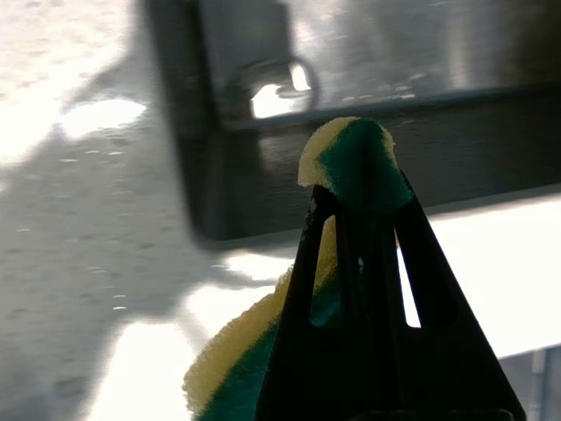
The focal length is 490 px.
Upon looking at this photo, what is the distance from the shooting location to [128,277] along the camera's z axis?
0.758ft

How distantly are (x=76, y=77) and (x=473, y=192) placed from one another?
19.9cm

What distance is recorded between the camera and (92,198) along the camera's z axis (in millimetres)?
217

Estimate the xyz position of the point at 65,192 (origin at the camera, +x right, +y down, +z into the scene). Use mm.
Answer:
(-92, -8, 215)

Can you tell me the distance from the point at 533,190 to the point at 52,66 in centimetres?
23.5

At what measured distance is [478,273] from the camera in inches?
9.94

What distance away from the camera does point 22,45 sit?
0.639ft

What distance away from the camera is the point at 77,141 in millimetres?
209

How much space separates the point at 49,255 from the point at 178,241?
0.056m

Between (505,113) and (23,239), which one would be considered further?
(505,113)

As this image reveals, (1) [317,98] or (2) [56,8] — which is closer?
(2) [56,8]

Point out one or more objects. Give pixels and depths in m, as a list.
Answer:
- yellow-and-green sponge [354, 161]: 0.116 m

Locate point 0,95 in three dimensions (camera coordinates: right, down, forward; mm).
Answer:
(-112, -46, 200)

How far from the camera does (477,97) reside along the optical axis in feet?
1.412

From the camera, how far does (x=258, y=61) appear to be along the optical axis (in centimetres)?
40.2

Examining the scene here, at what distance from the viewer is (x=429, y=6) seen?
0.404m

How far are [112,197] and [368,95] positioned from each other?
0.881 ft
